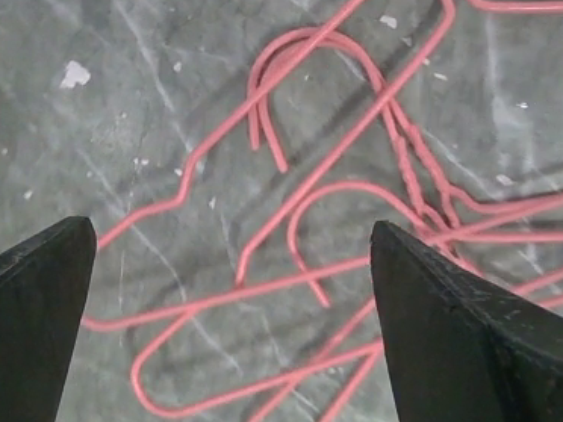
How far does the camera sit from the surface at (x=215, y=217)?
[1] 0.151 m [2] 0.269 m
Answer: [2]
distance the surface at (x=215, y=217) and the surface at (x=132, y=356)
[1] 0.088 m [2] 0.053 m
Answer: [1]
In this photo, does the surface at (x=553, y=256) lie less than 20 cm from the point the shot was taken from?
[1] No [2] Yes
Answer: [1]
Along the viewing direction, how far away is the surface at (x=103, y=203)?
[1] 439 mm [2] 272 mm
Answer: [2]
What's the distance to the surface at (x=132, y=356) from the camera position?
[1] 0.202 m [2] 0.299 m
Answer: [2]
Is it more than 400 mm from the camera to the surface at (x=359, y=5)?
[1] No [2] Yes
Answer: [1]
